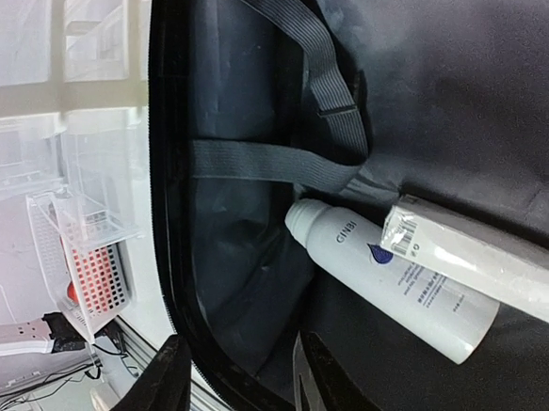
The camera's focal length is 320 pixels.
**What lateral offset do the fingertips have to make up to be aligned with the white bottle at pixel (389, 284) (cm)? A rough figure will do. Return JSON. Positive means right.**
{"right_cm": 8}

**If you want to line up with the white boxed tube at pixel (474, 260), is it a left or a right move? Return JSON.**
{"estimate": "right"}

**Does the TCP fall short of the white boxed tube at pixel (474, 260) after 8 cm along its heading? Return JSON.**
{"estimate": false}

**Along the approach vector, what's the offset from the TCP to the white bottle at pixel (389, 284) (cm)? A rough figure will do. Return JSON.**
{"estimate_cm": 6}

